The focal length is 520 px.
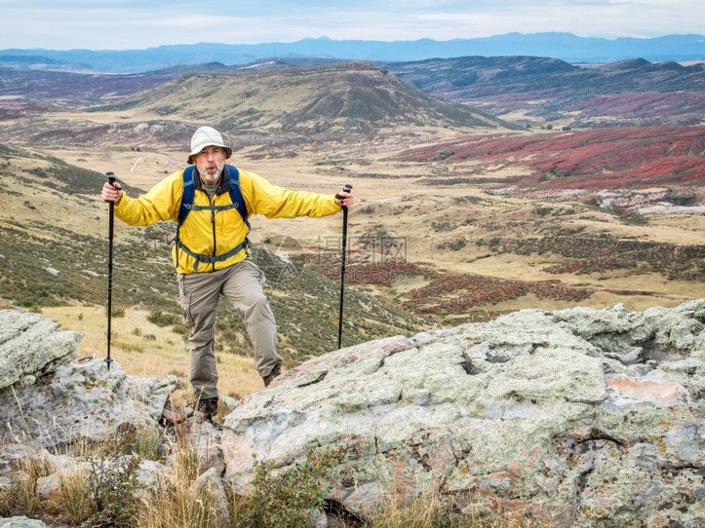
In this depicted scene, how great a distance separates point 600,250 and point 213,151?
5236 centimetres

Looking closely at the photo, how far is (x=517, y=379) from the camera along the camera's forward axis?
482cm

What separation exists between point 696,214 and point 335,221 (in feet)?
150

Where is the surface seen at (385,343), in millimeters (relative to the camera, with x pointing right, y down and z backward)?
(407, 985, -6493)

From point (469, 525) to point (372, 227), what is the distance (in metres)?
63.2

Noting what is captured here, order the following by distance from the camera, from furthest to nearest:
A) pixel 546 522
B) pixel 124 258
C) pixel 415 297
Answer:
1. pixel 415 297
2. pixel 124 258
3. pixel 546 522

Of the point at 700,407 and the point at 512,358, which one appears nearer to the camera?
the point at 700,407

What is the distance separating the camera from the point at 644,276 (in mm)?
44647

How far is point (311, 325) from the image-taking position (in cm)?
2412

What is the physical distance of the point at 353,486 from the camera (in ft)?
13.8

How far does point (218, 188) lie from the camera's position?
6.27 metres

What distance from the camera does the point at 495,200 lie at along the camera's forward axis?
80717 mm

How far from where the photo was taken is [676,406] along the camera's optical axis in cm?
423

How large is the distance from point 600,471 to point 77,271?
25037mm

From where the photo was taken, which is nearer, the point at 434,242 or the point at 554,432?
the point at 554,432

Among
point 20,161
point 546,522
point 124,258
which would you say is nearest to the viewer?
point 546,522

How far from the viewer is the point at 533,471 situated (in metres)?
4.04

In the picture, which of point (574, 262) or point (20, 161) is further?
point (20, 161)

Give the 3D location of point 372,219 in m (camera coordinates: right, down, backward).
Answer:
(2.75, -6.06, -71.24)

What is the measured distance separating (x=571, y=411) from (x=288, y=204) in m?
4.06

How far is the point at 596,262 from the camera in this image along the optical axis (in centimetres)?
4872

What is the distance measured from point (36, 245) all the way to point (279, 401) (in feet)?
87.6

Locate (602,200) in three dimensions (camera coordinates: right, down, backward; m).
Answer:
(36.67, -9.41, -78.17)
